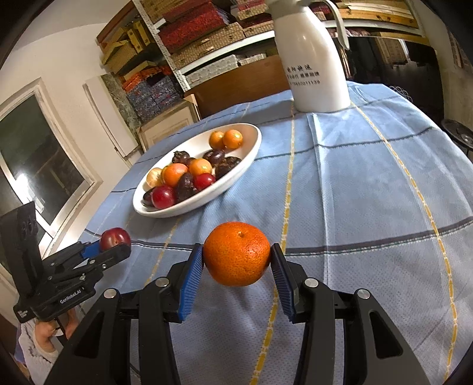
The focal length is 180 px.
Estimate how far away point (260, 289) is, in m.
0.138
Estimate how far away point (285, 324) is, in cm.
10.8
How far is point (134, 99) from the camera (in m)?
1.273
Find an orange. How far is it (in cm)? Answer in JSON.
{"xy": [236, 253], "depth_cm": 10.6}
